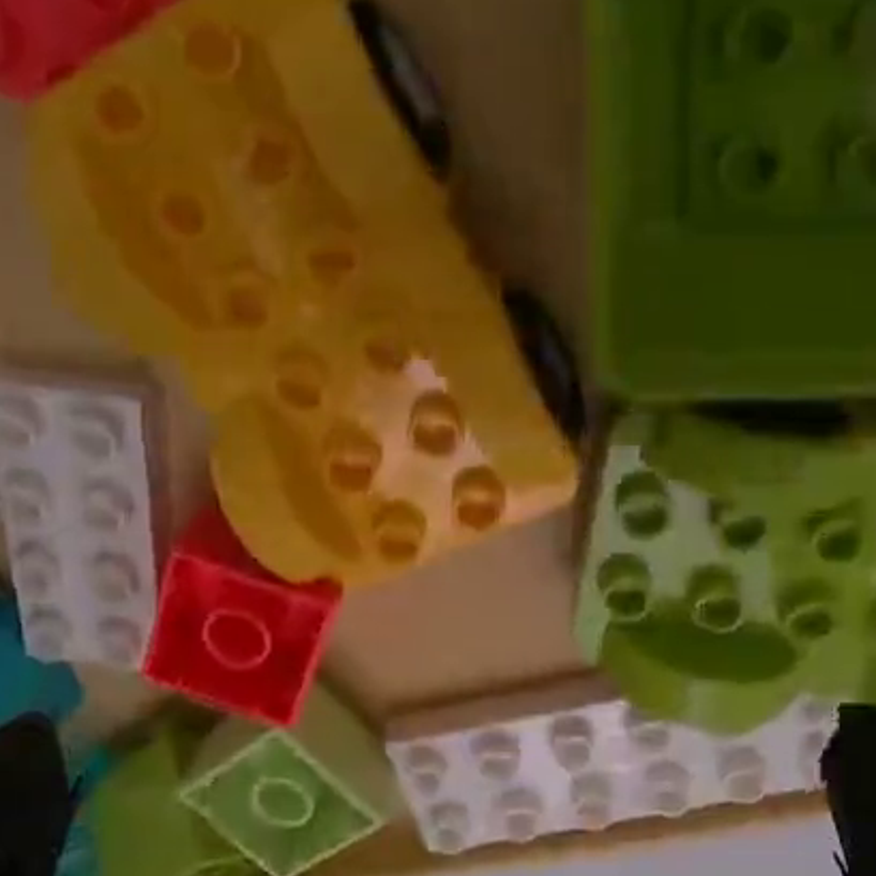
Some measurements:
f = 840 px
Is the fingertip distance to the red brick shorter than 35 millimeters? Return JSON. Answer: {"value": false}
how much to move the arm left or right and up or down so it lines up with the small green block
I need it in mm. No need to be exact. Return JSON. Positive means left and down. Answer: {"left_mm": 35, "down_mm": 71}
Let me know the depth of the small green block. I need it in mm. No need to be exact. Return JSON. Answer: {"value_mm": 176}
